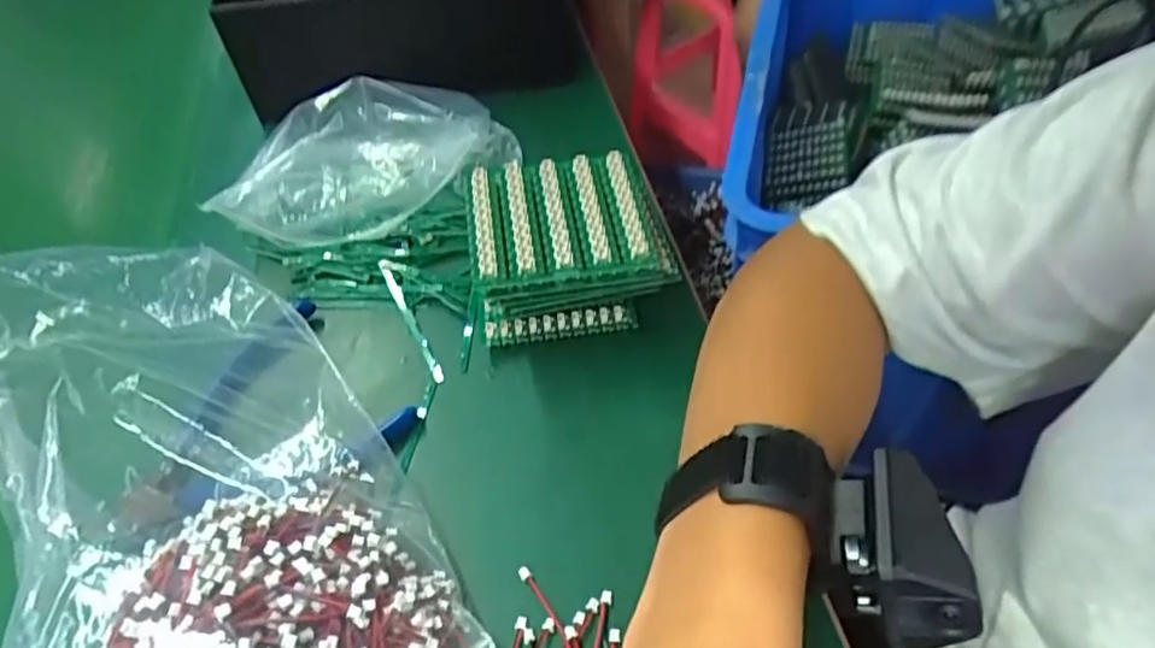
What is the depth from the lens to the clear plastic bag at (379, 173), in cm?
41.7
